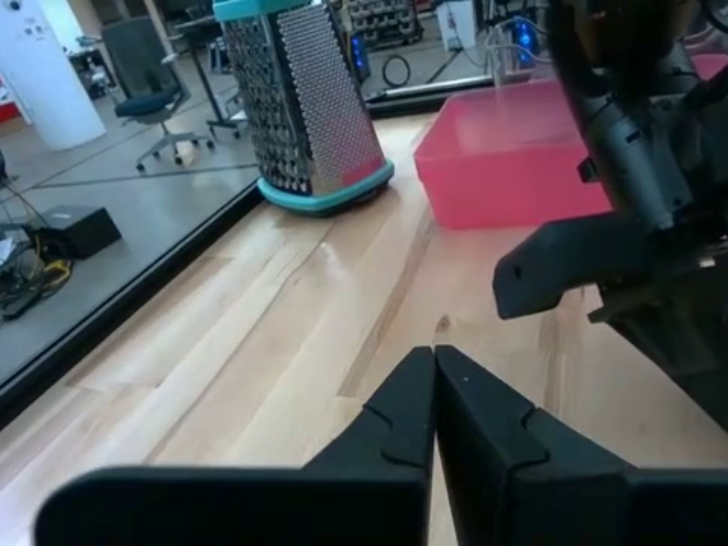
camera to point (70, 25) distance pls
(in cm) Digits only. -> 484.1
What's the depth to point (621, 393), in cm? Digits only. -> 23.5
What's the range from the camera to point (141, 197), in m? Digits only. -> 3.813
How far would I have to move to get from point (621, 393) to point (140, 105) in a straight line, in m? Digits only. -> 3.851
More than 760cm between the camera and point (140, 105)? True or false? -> False.
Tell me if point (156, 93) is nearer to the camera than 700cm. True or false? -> True.
